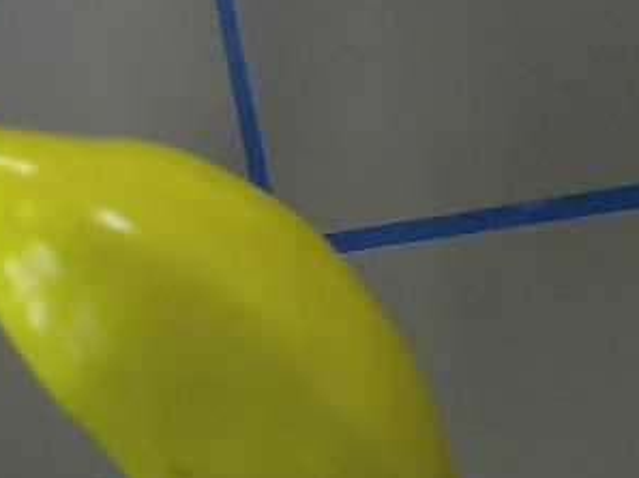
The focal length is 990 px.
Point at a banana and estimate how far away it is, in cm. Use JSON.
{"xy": [185, 316], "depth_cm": 11.5}
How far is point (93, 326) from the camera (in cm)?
11.5
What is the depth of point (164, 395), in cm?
11.5
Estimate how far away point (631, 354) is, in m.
0.397
